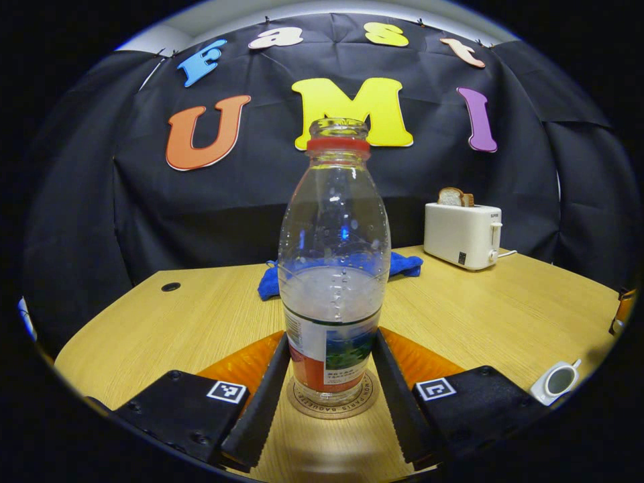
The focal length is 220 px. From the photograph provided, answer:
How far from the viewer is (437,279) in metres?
0.370

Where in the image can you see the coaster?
[333, 412]

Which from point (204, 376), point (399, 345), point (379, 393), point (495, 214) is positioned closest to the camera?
point (204, 376)

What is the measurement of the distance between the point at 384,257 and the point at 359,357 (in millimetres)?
74

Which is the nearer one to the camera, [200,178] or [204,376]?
[204,376]

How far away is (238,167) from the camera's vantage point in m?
0.514

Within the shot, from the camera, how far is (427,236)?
501mm

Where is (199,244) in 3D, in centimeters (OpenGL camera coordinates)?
(-35.2, -0.7, -54.4)

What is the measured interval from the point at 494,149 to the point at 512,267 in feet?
1.613

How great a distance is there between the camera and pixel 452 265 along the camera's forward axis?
431 mm

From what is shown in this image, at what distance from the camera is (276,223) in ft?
1.813

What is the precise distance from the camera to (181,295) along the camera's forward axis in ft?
1.152

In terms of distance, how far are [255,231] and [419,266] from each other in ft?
1.359

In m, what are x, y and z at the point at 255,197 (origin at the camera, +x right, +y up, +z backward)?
(-0.173, 0.130, -0.531)

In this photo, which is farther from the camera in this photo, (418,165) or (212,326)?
(418,165)

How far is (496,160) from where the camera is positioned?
1.697ft

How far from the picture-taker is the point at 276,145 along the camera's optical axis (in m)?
0.512

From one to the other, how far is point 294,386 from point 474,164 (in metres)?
0.784
